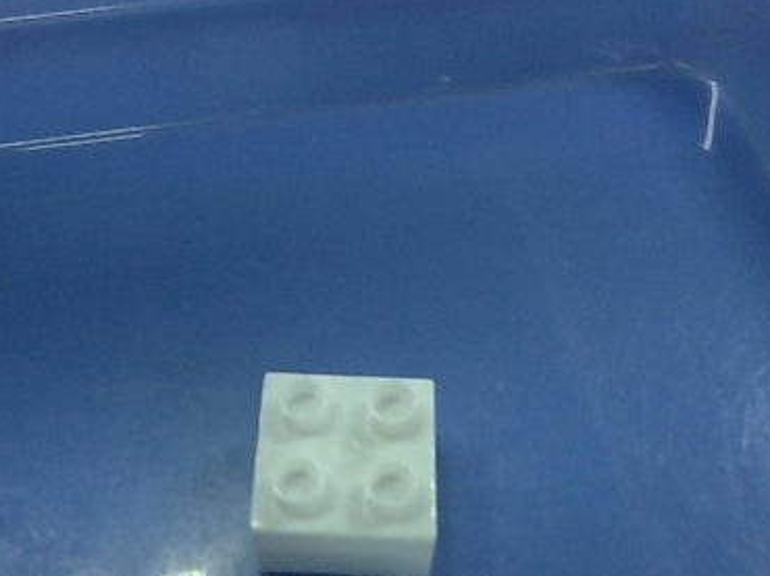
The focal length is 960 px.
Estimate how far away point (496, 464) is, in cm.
19.1
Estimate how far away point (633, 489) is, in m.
0.187
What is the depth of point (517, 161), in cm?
23.7
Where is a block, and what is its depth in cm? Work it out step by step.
Location: (346, 446)
Edge pixels: (341, 572), (350, 376)
Size in the image = √((350 - 341)² + (572 - 376)²) = 196 px
True size ≈ 3.5 cm
Distance from the camera = focal length · true size / size in the image = 960 · 3.5 / 196 = 17.1 cm
